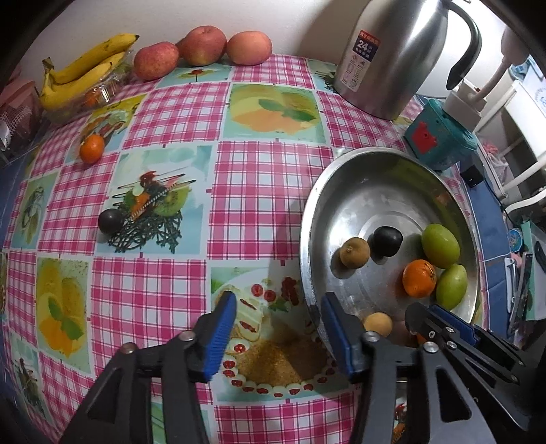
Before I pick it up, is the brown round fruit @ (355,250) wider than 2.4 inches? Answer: No.
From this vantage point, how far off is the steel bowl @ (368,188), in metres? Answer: It's about 0.200 metres away.
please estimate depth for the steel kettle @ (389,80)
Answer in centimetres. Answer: About 19.0 centimetres.
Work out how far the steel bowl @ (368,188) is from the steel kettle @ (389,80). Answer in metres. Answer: That's roughly 0.171 metres.
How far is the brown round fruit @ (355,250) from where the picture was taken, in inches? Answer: 6.3 inches from the camera.
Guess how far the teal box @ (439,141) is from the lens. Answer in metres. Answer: About 0.185 metres.
